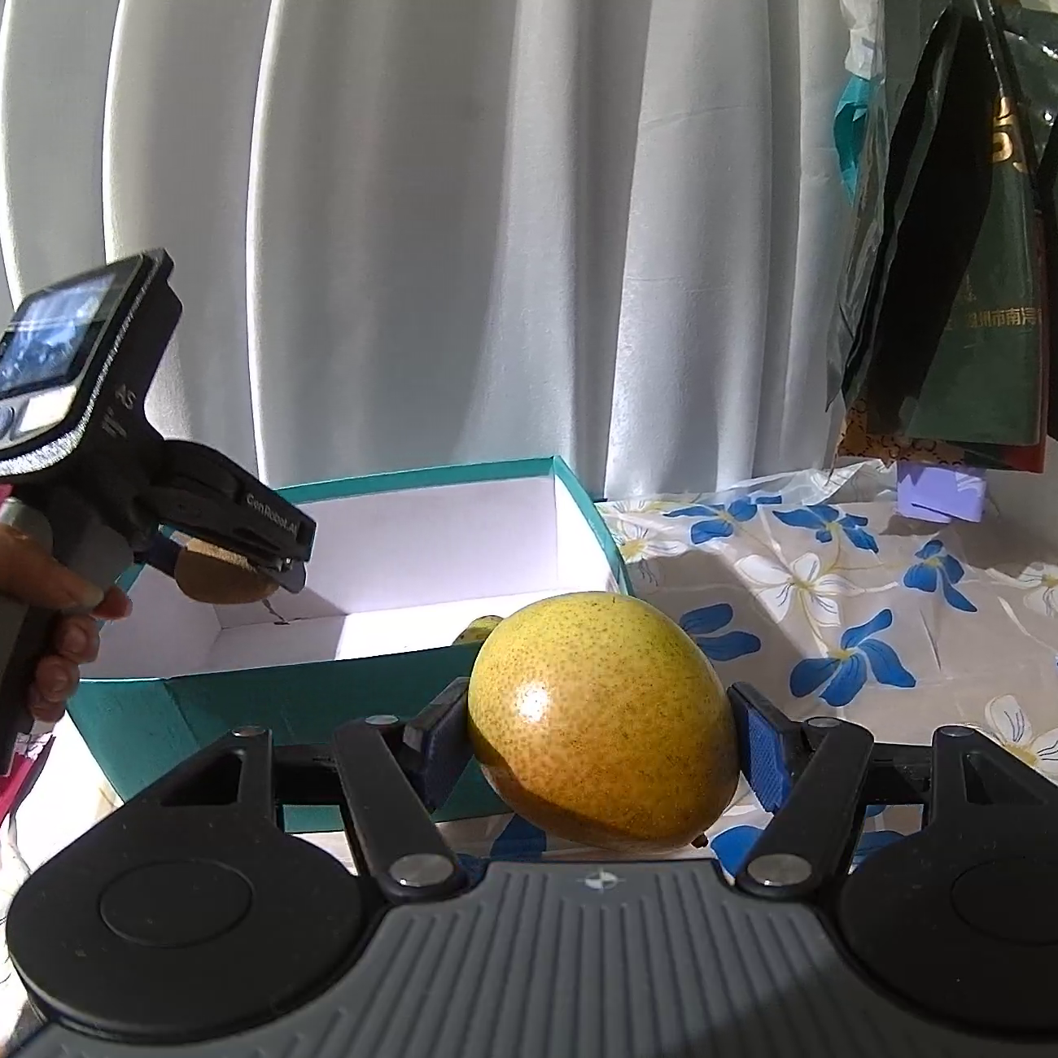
the yellow fruit @ x=603, y=732 width (real):
5.1 centimetres
depth reading for the box @ x=418, y=553:
42.6 centimetres
distance camera to the yellow fruit @ x=603, y=732:
10.3 centimetres
